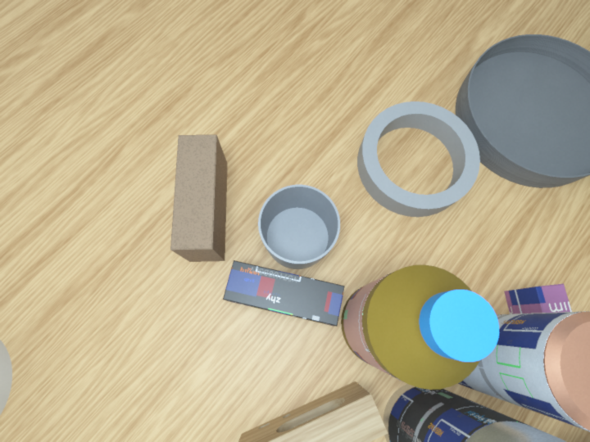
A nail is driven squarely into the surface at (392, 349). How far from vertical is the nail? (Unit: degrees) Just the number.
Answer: 55
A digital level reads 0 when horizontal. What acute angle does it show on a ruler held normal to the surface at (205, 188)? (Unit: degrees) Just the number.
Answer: 90
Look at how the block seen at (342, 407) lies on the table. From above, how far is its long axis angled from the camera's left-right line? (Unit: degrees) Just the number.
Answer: 22
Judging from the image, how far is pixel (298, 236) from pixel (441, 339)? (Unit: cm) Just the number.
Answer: 16.7
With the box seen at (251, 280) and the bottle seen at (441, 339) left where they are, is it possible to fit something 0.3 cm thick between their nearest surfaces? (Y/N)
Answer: Y
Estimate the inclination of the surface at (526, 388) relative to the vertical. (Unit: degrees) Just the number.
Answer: 0
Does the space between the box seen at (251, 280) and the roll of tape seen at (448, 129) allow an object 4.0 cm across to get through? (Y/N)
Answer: Y
